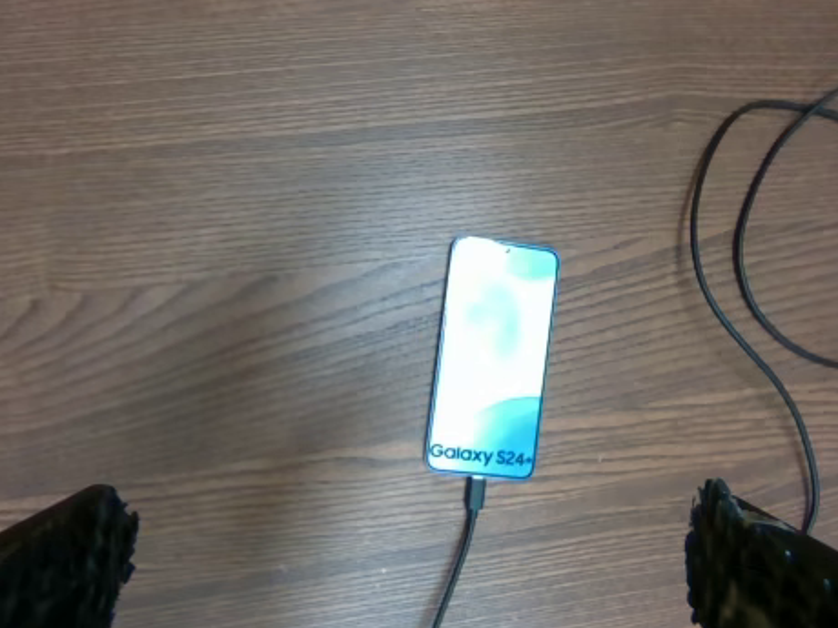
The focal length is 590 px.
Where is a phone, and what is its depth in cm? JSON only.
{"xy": [501, 273], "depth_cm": 40.2}
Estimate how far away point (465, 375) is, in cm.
39.7
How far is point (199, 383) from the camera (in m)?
0.380
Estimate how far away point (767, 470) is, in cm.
43.7
